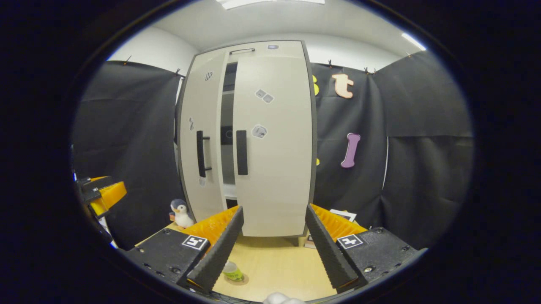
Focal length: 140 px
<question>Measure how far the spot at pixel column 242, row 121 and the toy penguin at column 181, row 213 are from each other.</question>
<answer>64.3 cm.</answer>
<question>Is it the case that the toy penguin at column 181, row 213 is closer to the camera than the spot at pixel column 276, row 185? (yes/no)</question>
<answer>No.</answer>
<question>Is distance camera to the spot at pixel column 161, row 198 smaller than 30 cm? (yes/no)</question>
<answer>No.</answer>
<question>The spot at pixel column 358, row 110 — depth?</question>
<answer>86.8 cm.</answer>
